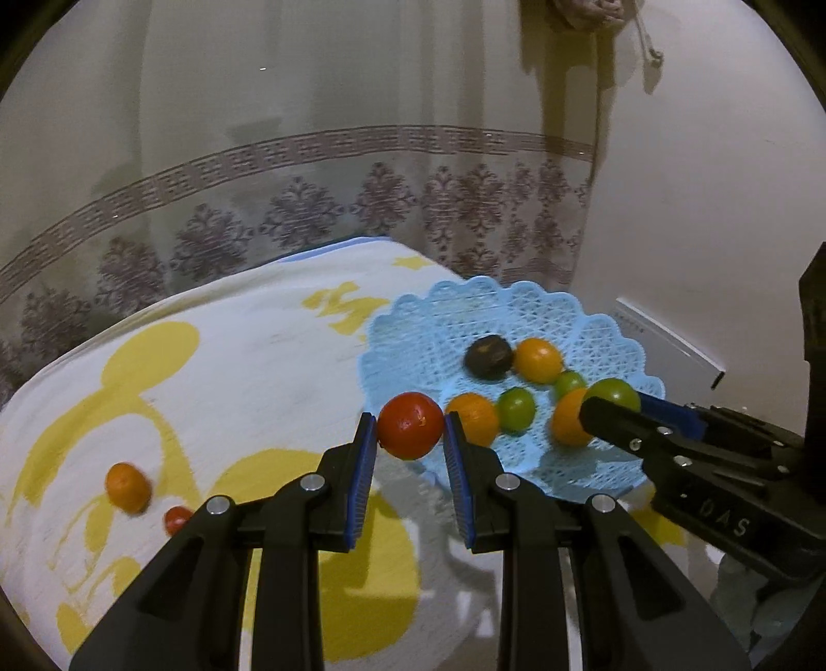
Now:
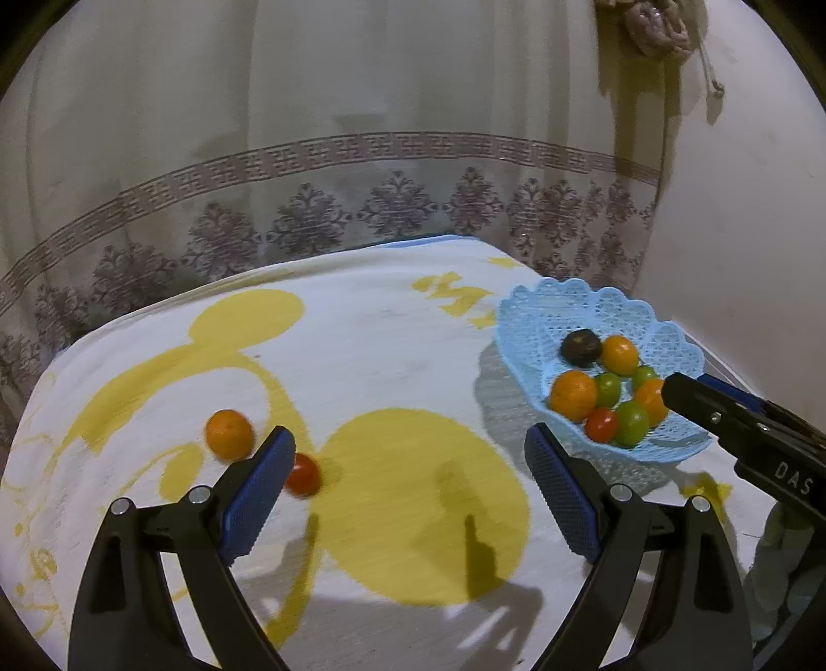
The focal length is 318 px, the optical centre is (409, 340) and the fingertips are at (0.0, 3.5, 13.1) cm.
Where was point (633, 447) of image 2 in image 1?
[554, 474]
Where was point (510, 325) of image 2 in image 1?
[394, 344]
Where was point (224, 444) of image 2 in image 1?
[123, 498]
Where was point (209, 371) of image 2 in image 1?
[115, 419]
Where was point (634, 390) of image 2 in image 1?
[558, 401]
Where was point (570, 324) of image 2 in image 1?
[477, 330]
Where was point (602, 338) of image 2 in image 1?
[515, 344]
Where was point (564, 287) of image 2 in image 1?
[465, 287]
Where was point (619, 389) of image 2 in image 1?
[534, 405]
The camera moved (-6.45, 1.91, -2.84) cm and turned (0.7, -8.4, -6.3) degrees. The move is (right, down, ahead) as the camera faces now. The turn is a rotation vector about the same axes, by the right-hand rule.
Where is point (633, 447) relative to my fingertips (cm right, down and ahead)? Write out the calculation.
Same point in image 1: (554, 474)
Lens distortion: too large to triangulate
Depth by eye: about 19.2 cm
Right of the camera: about 17.5 cm
Down from the camera: about 8.3 cm
Offset = (right, down, depth) - fingertips = (17.5, 8.3, 19.2) - (0.0, 3.5, 13.1) = (17.5, 4.8, 6.1) cm
Between the fingers? no
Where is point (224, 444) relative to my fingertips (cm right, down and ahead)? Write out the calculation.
Same point in image 1: (123, 498)
Lens distortion: too large to triangulate
Depth by eye: about 19.3 cm
Right of the camera: about -13.4 cm
Down from the camera: about 7.5 cm
Offset = (right, down, depth) - fingertips = (-13.4, 7.5, 19.3) - (0.0, 3.5, 13.1) = (-13.4, 4.0, 6.2) cm
Between the fingers? no
